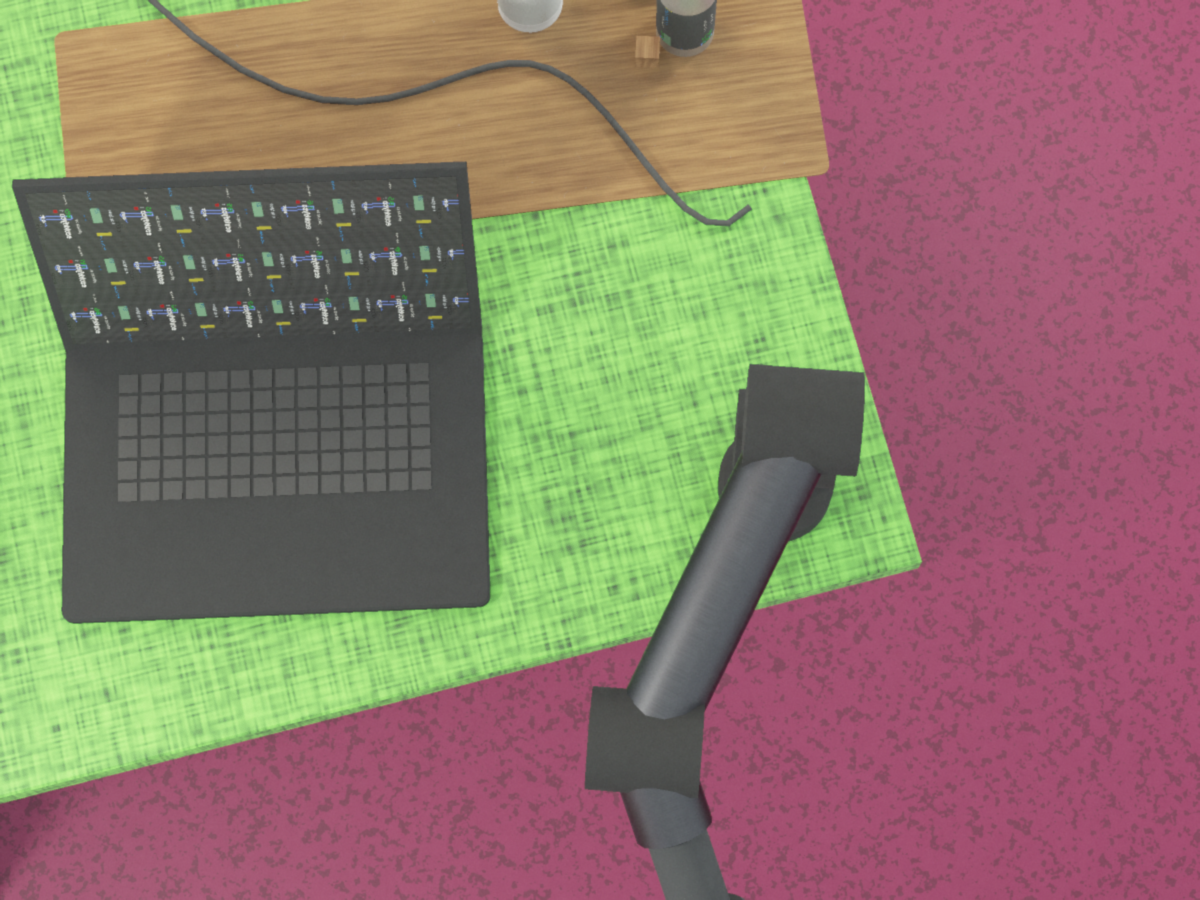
please estimate depth for pixel (1187, 298) -> About 2.87 m.
Compare pixel (722, 691) with the laptop near (267, 390): which one is closer to the camera? -> The laptop near (267, 390).
quick check: pixel (1072, 330) or the block near (647, 51) closer to cam? -> The block near (647, 51).
Which is the more faraway one, pixel (366, 497) or pixel (1108, 15)? -> Pixel (1108, 15).
what is distance of pixel (93, 418) to the camera -> About 2.16 m.
